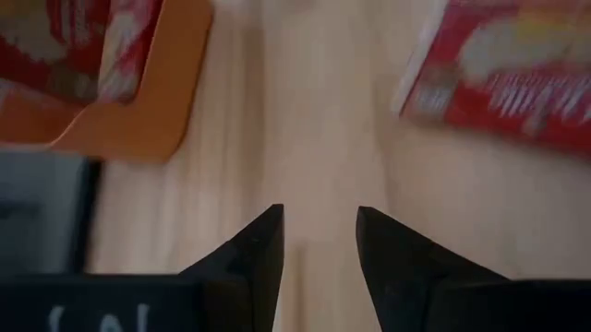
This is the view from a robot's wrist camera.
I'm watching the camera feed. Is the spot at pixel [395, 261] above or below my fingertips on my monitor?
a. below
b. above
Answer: a
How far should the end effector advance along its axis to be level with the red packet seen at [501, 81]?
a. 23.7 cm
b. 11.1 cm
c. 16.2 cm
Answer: b
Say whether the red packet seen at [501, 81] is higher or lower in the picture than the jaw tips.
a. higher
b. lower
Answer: a
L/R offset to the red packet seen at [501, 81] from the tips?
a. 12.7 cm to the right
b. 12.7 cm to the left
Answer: a
